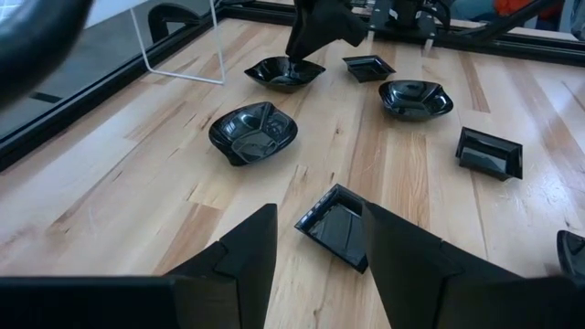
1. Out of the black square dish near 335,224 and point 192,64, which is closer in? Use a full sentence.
Depth-wise, of the black square dish near 335,224 and point 192,64, the nearer is the black square dish near 335,224.
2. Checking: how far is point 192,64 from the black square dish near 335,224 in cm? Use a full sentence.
The distance from point 192,64 to the black square dish near 335,224 is 36.1 cm.
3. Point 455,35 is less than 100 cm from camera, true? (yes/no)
yes
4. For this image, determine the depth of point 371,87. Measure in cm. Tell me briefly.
Looking through the camera, point 371,87 is about 43.1 cm away.
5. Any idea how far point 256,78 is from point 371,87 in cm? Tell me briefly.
Point 256,78 and point 371,87 sit about 16.7 cm from each other.
